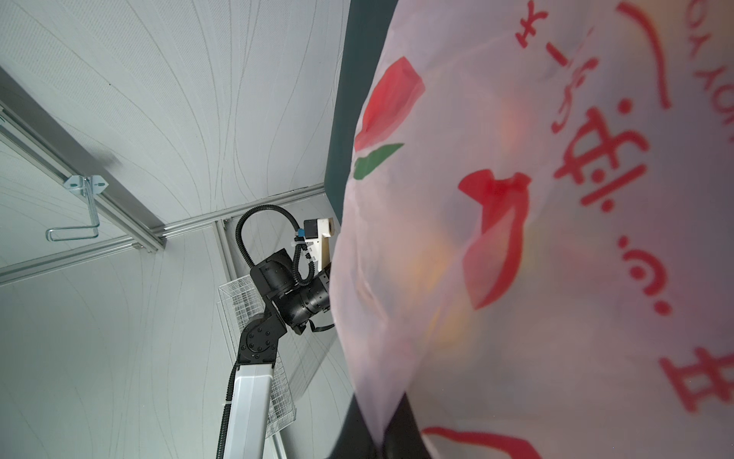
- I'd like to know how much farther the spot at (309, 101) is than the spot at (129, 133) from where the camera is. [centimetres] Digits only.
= 15.3
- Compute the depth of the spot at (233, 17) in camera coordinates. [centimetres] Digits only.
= 44.6
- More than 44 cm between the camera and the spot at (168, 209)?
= Yes
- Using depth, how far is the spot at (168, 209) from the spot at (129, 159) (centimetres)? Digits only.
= 22.4
